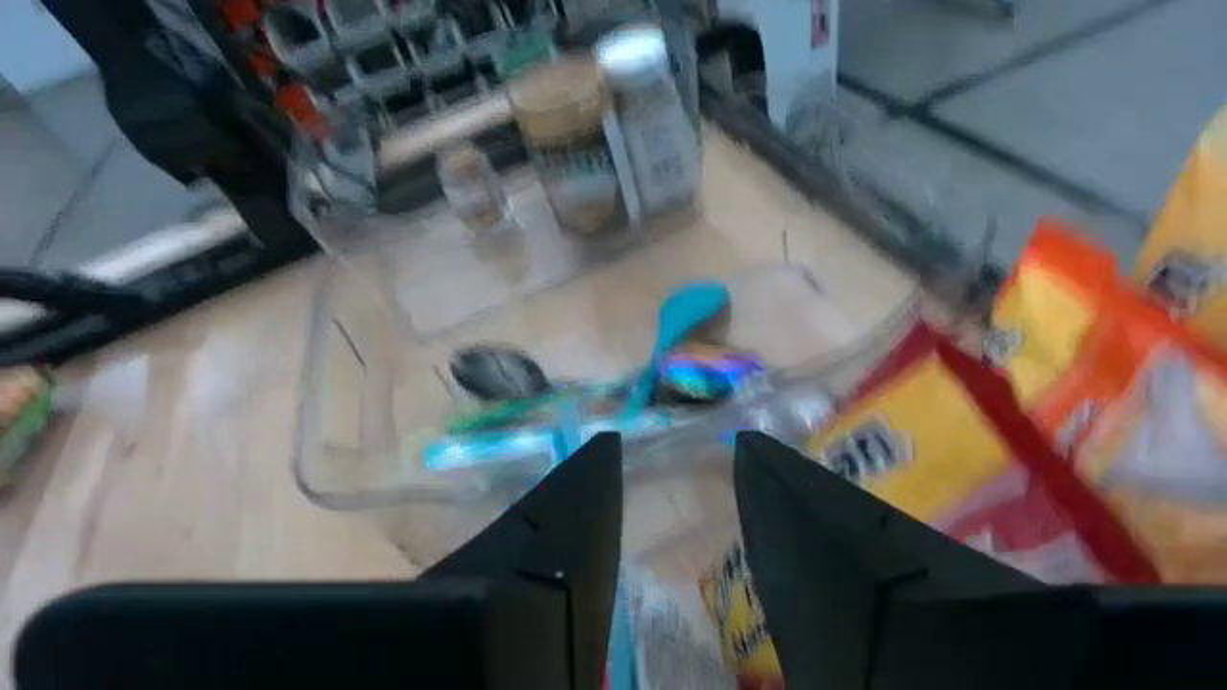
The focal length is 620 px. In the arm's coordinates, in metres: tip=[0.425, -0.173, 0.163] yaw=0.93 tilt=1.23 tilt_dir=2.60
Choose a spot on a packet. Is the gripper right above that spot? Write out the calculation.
Packet: pixel (959, 441)
Where the gripper would land: below the picture
Gap right in the picture ~ 0.065 m
Gap up in the picture ~ 0.032 m
Picture right, in the arm's axes = (cos(yaw), sin(yaw)) = (cos(0.93), sin(0.93)) = (0.598, 0.802)
Picture up, in the arm's axes = (-sin(yaw), cos(yaw)) = (-0.802, 0.598)
Move = gap right * picture right + gap up * picture up = 0.065 * (0.598, 0.802) + 0.032 * (-0.802, 0.598) = (0.013, 0.071) m
Goal = tip + move = (0.425, -0.173) + (0.013, 0.071) = (0.438, -0.102) m
Distance to move = sqrt(0.013**2 + 0.071**2) = 0.072 m
Lined up (within 0.02 m)? 0.072 >= 0.02, so no
